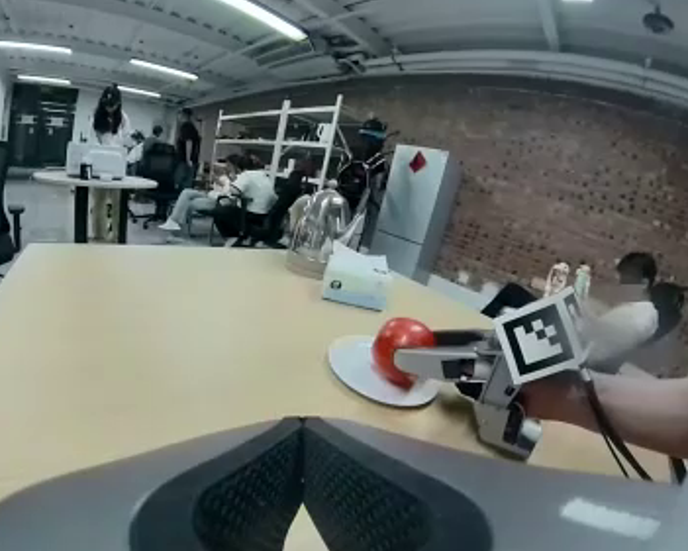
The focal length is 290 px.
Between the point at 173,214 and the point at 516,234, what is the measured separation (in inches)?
135.11

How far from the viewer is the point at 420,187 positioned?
2.549 meters

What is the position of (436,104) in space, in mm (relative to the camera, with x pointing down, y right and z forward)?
(-1815, 1024, 2921)

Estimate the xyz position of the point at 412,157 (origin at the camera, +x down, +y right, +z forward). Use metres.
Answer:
(-1.045, 0.627, 2.556)

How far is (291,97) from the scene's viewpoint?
418.7 cm

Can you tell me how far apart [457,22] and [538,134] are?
1.277 meters

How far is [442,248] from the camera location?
304.9 centimetres

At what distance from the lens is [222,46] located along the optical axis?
10.617 ft

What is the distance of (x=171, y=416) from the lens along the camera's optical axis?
22.1cm

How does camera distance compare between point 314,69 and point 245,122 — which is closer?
point 314,69

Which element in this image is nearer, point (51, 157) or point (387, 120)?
point (387, 120)

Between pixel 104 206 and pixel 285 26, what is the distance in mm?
2450

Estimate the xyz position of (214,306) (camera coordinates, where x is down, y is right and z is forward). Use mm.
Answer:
(50, -204, 437)

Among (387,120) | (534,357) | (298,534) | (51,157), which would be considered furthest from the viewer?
(51,157)

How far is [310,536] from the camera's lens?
170 millimetres

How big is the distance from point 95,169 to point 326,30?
2.946m

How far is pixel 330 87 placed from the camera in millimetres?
3724

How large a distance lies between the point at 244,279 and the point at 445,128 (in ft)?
10.047

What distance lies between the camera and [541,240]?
246.0 centimetres

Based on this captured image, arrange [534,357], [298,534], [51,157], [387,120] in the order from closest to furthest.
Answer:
1. [298,534]
2. [534,357]
3. [387,120]
4. [51,157]

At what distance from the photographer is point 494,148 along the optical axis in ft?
8.613

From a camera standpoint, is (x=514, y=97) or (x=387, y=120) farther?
(x=387, y=120)

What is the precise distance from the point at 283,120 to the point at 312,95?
2.909 ft
